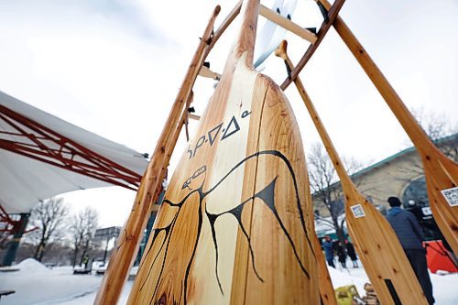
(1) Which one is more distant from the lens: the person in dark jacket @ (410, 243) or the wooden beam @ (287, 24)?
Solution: Farther: the person in dark jacket
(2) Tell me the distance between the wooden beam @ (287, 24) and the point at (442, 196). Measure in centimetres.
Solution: About 191.0 centimetres, straight-line.
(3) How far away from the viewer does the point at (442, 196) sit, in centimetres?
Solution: 155.0 centimetres from the camera.
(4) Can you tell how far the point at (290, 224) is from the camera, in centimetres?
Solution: Close to 84.3 centimetres.
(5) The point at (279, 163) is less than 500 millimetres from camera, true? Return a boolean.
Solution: false
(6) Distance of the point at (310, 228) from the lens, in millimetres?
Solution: That's 865 millimetres.
